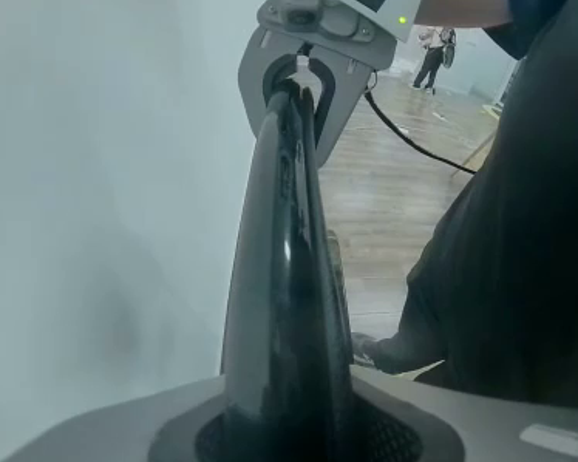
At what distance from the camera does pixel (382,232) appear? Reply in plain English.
The camera is separated from pixel (382,232) by 4.4 ft.

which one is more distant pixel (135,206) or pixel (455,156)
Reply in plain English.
As for pixel (135,206) and pixel (455,156), the farther away is pixel (455,156).

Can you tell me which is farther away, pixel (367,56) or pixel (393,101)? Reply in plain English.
Checking pixel (367,56) against pixel (393,101), the farther from the camera turns out to be pixel (393,101).

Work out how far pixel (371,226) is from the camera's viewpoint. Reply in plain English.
Along the camera's viewing axis, pixel (371,226) is 4.5 ft out.

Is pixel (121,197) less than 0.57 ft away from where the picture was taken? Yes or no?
No.

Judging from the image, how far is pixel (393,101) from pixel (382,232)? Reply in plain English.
The real-world distance between pixel (393,101) and pixel (382,232) is approximately 9.7 ft.

